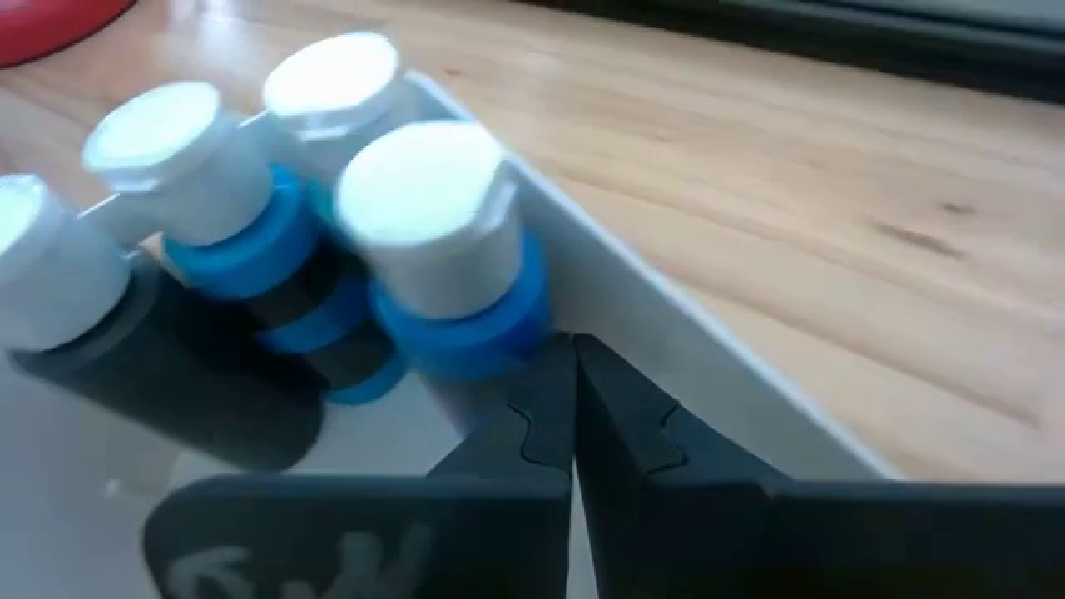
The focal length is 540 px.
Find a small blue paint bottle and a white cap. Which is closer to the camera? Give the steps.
Small blue paint bottle: pixel (250, 248), depth: about 10.9 cm
White cap: pixel (426, 210), depth: about 8.0 cm
Depths: 8.0 < 10.9
Closer: white cap
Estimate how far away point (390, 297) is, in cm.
9.4
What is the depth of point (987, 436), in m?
0.146
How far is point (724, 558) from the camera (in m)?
0.042
